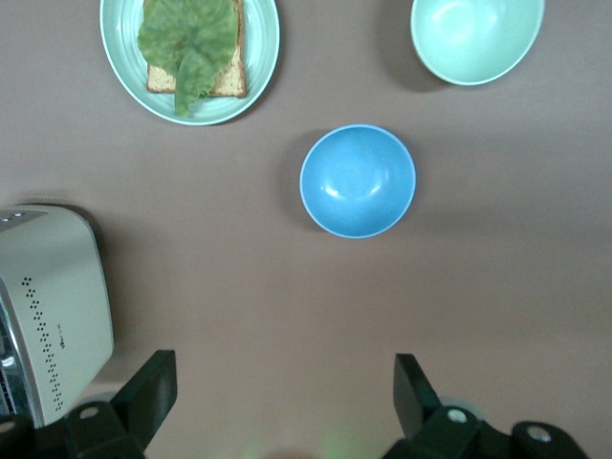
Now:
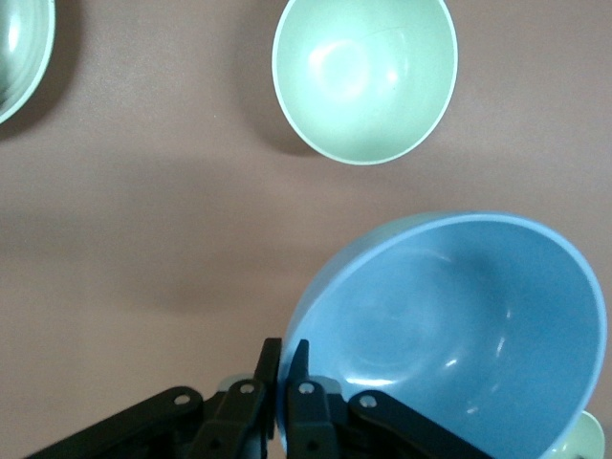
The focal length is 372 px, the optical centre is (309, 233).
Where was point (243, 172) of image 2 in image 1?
[389, 108]
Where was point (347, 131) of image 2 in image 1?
[462, 64]
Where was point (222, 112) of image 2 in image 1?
[373, 68]
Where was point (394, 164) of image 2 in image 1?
[499, 85]
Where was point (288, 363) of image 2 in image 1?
on the gripper
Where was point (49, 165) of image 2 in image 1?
[271, 121]
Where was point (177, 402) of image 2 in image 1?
on the gripper
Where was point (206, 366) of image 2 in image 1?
[372, 253]
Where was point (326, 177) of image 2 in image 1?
[448, 102]
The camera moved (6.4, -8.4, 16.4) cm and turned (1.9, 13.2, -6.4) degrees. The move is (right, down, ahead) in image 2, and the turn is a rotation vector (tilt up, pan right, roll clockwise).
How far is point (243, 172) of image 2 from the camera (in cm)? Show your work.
Match in image 1: (389, 108)
Lens distortion: small
Corrected for the turn = (389, 108) rotated by (-1.9, -13.2, 6.4) degrees = (314, 129)
Shift in x = 314 − 243 = 71 px
Pixels from centre = 314 − 309 = 5 px
Depth = (focal length × move right − pixels from centre × move ahead) ÷ shift = (372 × 6.4 − 5 × 16.4) ÷ 71 = (2380.8 − 82) ÷ 71 = 2298.8 ÷ 71 = 32.4 cm
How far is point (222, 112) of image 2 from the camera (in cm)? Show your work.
Match in image 1: (373, 68)
Lens distortion: small
Corrected for the turn = (373, 68) rotated by (-1.9, -13.2, 6.4) degrees = (303, 89)
Shift in x = 303 − 222 = 81 px
Pixels from centre = 303 − 309 = -6 px
Depth = (focal length × move right − pixels from centre × move ahead) ÷ shift = (372 × 6.4 − (-6) × 16.4) ÷ 81 = (2380.8 − (-98.4)) ÷ 81 = 2479.2 ÷ 81 = 30.6 cm
